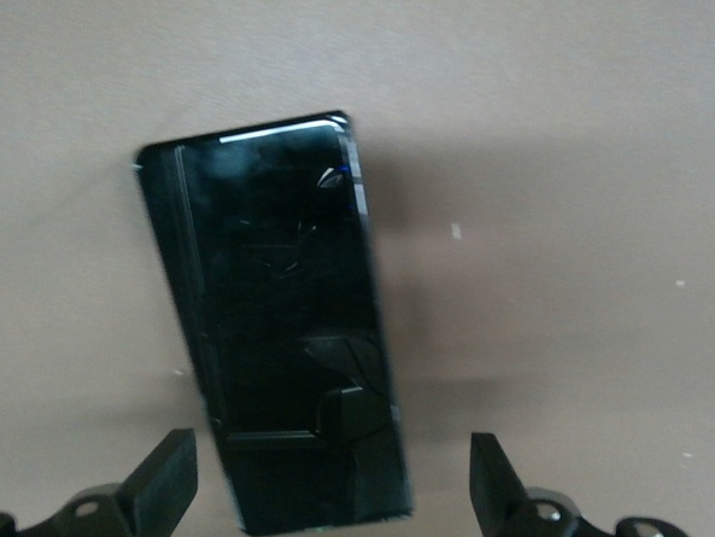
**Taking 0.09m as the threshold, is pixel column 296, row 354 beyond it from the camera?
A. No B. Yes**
B.

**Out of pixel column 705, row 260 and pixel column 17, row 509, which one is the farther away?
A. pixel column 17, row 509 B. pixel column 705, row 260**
A.

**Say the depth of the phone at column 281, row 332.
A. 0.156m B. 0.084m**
A.

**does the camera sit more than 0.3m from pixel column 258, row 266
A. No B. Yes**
A.

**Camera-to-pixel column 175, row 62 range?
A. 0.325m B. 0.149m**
B.

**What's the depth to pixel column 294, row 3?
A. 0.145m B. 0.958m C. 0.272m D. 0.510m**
A.

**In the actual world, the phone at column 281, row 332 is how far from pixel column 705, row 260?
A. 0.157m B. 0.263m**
A.

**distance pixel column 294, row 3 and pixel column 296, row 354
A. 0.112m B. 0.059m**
A.

